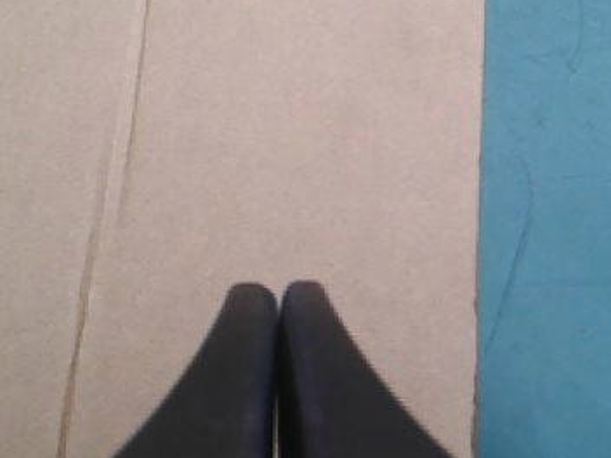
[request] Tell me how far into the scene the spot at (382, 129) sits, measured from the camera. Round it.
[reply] Roughly 23 cm.
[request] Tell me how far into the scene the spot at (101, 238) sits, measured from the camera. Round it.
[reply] Roughly 23 cm.
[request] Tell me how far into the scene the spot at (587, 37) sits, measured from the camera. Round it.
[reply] Roughly 24 cm.
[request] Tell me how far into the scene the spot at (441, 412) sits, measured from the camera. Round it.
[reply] Roughly 22 cm.
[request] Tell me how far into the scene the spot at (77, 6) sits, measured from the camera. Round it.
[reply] Roughly 24 cm.
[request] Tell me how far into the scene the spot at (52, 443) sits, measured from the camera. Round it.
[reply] Roughly 22 cm.
